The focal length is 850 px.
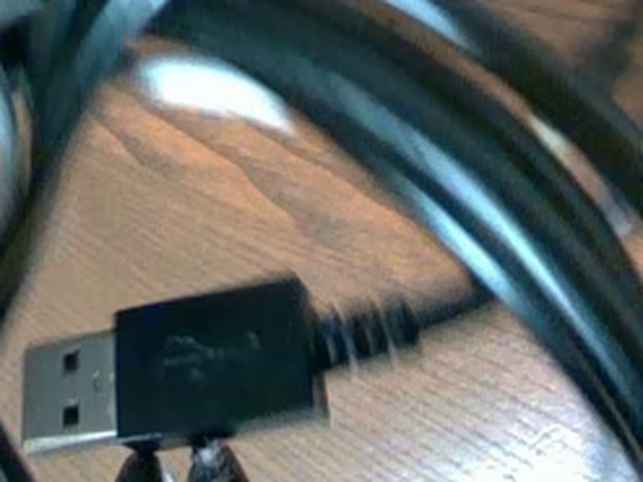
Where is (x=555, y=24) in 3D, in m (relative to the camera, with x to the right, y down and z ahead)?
(0.062, -0.059, 0.247)

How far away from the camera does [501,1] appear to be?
0.838 ft

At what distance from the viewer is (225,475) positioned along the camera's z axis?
3.56 inches

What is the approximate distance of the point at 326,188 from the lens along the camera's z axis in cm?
28.4

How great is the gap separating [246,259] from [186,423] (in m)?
0.206

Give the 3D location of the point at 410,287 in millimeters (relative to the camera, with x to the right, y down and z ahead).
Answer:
(25, 14, 266)

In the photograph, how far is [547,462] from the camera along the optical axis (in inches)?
9.46

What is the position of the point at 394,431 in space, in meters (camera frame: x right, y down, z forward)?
(0.021, 0.058, 0.266)

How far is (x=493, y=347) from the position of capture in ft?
0.822

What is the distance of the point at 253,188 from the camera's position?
301 mm

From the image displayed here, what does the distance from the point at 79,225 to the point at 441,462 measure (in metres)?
0.183

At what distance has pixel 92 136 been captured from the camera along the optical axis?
353 millimetres

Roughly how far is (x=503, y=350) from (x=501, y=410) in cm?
1.7

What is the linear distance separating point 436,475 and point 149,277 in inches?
5.26

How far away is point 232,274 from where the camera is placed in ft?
0.999

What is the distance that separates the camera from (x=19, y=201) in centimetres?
11.2
